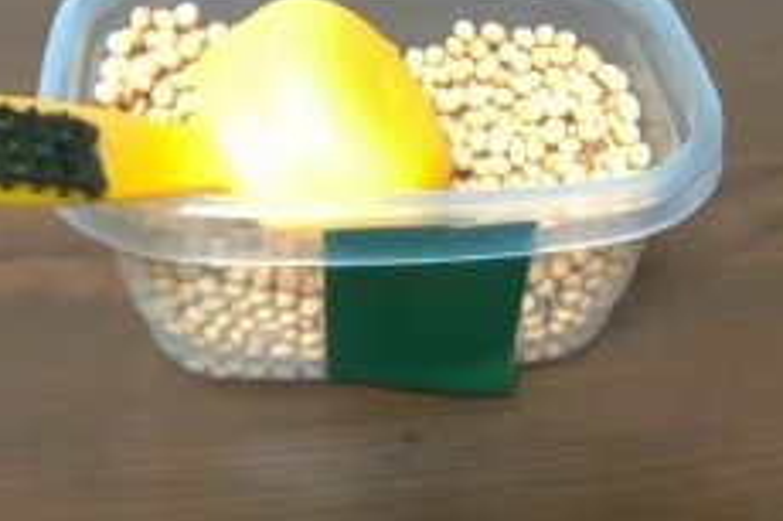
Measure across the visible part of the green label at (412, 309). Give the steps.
Actual size ≈ 4.5 cm
Opposite edges: (328, 309), (519, 309)
Size in pixels = 519 − 328 = 191 px
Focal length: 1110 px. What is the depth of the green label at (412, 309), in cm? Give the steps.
Depth = focal length × actual size / size in pixels = 1110 × 4.5 / 191 = 26.2 cm
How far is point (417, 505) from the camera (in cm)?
26.9
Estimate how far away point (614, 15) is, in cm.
30.2
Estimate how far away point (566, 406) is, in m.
0.29
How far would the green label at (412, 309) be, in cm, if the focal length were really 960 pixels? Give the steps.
Depth = focal length × actual size / size in pixels = 960 × 4.5 / 191 = 22.6 cm
